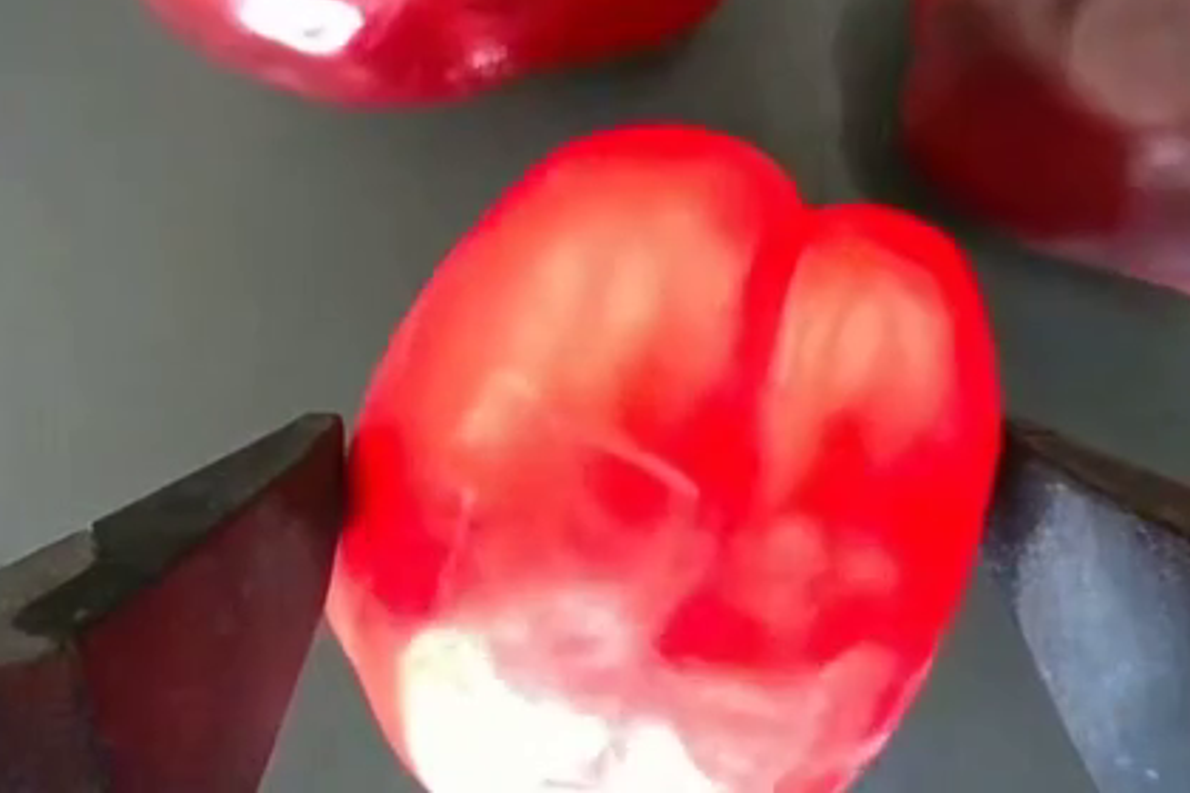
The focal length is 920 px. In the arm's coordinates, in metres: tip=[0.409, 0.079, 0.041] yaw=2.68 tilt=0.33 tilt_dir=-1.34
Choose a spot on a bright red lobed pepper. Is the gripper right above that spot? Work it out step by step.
Bright red lobed pepper: at (684, 454)
Spot straight below the gripper: (661, 451)
Offset right in the picture ≈ 0.005 m
Offset up in the picture ≈ 0.006 m
Picture right, in the arm's axes = (cos(yaw), sin(yaw)) = (cos(2.68), sin(2.68)) = (-0.895, 0.445)
Picture up, in the arm's axes = (-sin(yaw), cos(yaw)) = (-0.445, -0.895)
Move = offset right × picture right + offset up × picture up = 0.005 × (-0.895, 0.445) + 0.006 × (-0.445, -0.895) = (-0.007, -0.003) m
Goal = tip + move = (0.409, 0.079) + (-0.007, -0.003) = (0.402, 0.076) m
Length of the move = √((-0.007)² + (-0.003)²) = 0.008 m
Lined up (within 0.02 m)? 0.008 < 0.02, so yes
